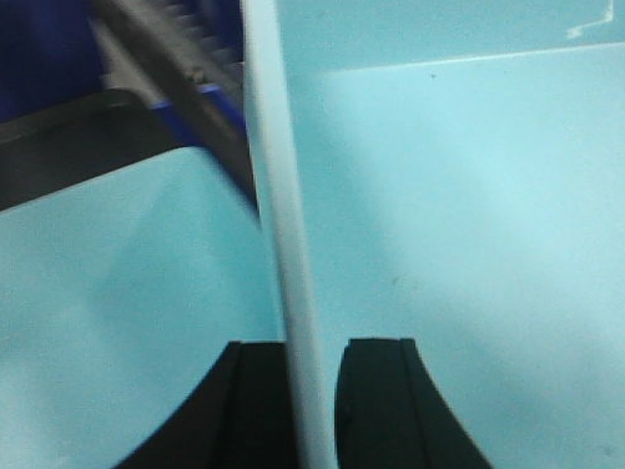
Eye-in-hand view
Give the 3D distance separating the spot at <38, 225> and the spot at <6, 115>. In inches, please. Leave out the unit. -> 12.4
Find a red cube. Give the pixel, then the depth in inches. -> No red cube visible.
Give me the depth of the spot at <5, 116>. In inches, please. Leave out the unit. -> 22.6
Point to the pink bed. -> No pink bed visible.
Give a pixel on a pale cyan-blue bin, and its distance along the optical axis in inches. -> <512, 243>, 7.6 in
